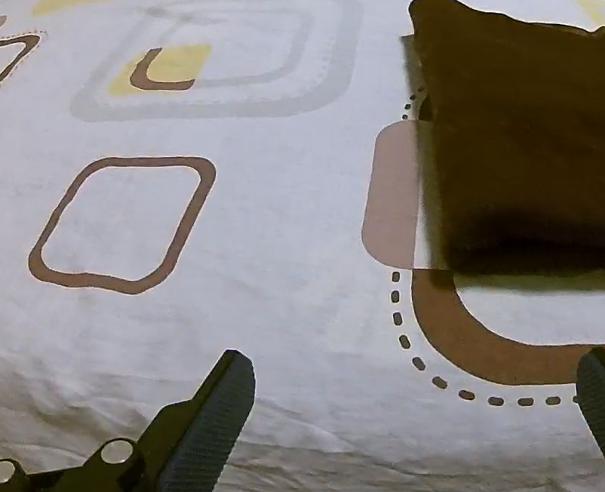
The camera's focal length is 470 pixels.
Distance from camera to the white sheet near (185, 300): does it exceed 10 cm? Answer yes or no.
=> yes
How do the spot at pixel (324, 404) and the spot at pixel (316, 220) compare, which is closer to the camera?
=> spot at pixel (324, 404)
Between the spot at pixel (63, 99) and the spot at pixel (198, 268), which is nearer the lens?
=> spot at pixel (198, 268)
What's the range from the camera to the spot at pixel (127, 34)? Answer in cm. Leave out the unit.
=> 42.0
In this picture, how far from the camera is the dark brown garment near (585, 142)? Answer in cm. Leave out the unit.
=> 19.7
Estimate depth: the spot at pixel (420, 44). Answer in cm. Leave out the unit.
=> 28.5
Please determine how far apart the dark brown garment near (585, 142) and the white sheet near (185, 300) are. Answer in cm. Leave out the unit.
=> 21.2
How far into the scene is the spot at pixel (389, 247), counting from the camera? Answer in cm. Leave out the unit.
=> 21.9
